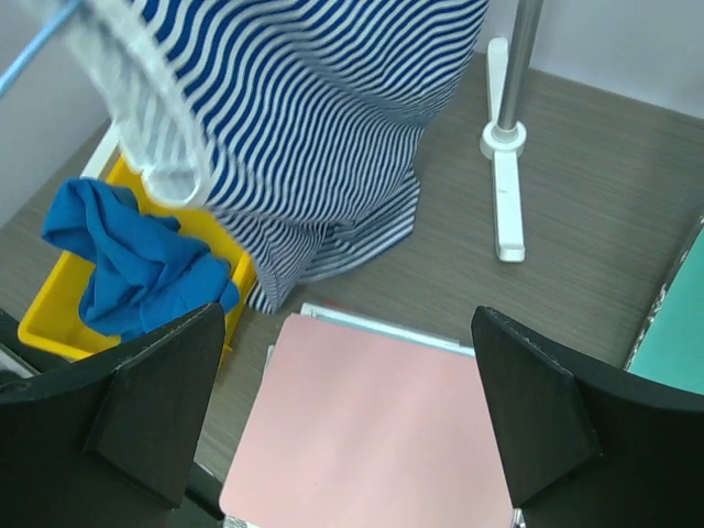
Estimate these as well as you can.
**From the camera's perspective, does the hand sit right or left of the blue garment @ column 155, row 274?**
Right

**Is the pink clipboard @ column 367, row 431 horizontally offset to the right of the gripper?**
Yes

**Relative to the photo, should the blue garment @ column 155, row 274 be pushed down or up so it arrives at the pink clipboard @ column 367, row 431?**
Down

